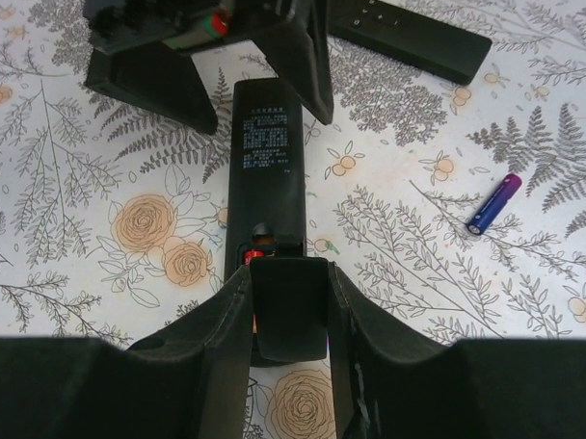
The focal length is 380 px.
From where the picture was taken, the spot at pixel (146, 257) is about 229 mm away.
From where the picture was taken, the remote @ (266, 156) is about 231 mm away.
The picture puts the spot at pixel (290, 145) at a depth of 232 mm.
